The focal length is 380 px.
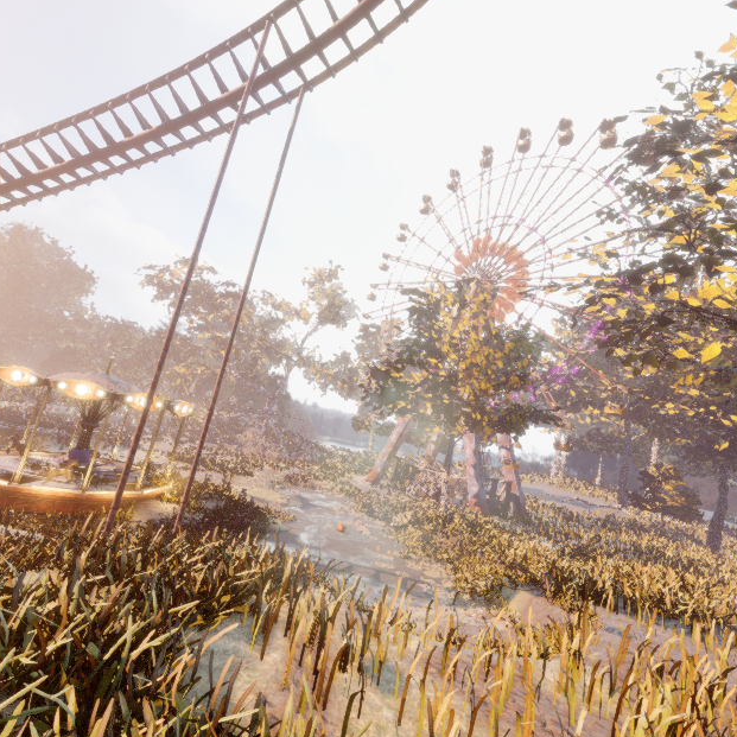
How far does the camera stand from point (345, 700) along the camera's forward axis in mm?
5937

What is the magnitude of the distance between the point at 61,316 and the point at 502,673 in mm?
89559

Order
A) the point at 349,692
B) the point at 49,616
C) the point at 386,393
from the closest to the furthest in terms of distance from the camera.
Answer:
the point at 49,616
the point at 349,692
the point at 386,393

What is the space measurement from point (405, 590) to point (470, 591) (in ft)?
8.89

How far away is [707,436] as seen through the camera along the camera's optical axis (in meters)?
45.9

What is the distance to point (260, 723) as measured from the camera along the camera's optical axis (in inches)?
170

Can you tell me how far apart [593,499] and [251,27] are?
79.1 m

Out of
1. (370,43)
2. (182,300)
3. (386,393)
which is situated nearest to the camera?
(182,300)

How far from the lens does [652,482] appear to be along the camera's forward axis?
4354 cm

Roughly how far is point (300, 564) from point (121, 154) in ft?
55.0

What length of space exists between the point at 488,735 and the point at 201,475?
26.8 m

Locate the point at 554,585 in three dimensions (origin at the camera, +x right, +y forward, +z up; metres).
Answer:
(6.84, 13.92, -8.00)

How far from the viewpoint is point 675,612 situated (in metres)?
14.2

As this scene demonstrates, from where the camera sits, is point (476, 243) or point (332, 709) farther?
point (476, 243)

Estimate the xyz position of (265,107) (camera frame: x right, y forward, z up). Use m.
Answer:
(-3.76, 13.86, 9.49)

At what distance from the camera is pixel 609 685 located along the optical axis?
26.2 ft

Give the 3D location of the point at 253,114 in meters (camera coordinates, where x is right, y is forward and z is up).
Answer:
(-4.37, 14.45, 9.62)

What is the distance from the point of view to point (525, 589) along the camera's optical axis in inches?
582

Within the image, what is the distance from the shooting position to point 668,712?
6.45m

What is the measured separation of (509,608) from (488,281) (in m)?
41.9

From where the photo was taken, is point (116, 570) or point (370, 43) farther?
point (370, 43)

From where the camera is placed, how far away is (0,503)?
12.7 m

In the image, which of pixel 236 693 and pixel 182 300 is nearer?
pixel 236 693
